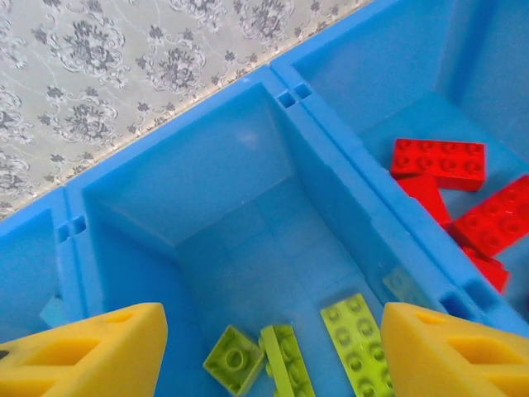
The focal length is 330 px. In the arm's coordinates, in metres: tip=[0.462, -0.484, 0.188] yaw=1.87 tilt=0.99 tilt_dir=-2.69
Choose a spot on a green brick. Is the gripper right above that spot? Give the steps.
Green brick: pixel (235, 360)
Spot straight below the gripper: (325, 359)
Error right in the image ≈ -0.058 m
Error up in the image ≈ -0.001 m
Image right, in the arm's axes = (cos(yaw), sin(yaw)) = (cos(1.87), sin(1.87)) = (-0.295, 0.956)
Image up, in the arm's axes = (-sin(yaw), cos(yaw)) = (-0.956, -0.295)
Move = error right × image right + error up × image up = -0.058 × (-0.295, 0.956) + (-0.001) × (-0.956, -0.295) = (0.018, -0.055) m
Target = tip + move = (0.462, -0.484) + (0.018, -0.055) = (0.480, -0.539) m
Distance to move = √(0.018² + (-0.055)²) = 0.058 m
Lined up (within 0.02 m)? 0.058 ≥ 0.02, so no
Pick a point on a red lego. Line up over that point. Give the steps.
Red lego: pixel (456, 163)
Spot straight below the gripper: (325, 359)
Error right in the image ≈ 0.110 m
Error up in the image ≈ 0.126 m
Image right, in the arm's axes = (cos(yaw), sin(yaw)) = (cos(1.87), sin(1.87)) = (-0.295, 0.956)
Image up, in the arm's axes = (-sin(yaw), cos(yaw)) = (-0.956, -0.295)
Move = error right × image right + error up × image up = 0.110 × (-0.295, 0.956) + 0.126 × (-0.956, -0.295) = (-0.153, 0.068) m
Target = tip + move = (0.462, -0.484) + (-0.153, 0.068) = (0.309, -0.416) m
Distance to move = √((-0.153)² + 0.068²) = 0.167 m
Lined up before moving (within 0.02 m)? 0.167 ≥ 0.02, so no
